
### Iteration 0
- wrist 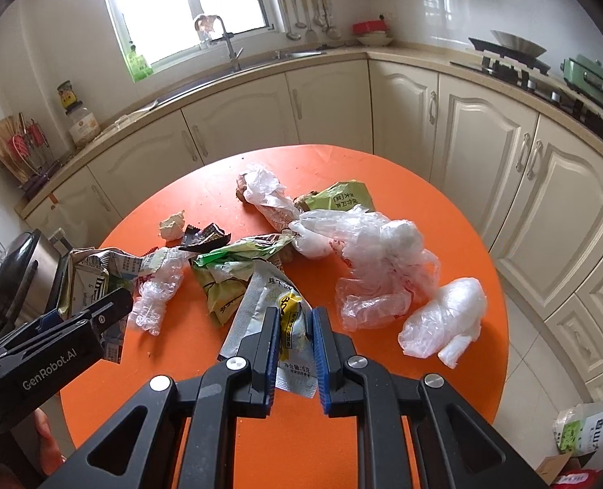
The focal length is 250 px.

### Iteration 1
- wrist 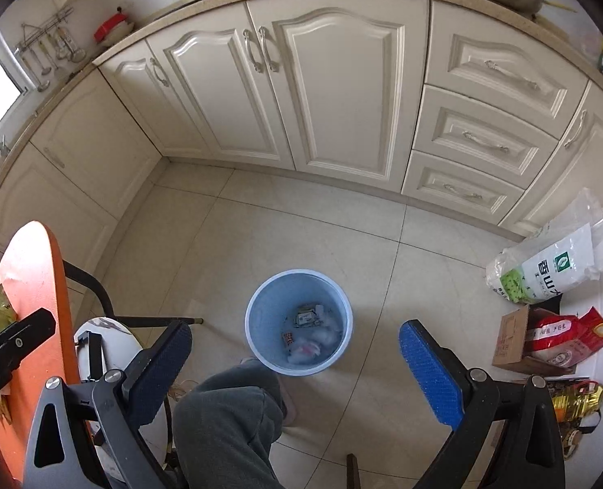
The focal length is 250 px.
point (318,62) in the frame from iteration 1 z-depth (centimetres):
48.5
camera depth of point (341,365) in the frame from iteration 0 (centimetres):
7.5
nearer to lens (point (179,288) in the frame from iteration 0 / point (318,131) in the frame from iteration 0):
point (179,288) in the frame from iteration 0
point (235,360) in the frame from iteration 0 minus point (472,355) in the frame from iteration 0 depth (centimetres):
-7.0
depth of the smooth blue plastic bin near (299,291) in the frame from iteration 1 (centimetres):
67.7
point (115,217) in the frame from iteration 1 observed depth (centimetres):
97.9
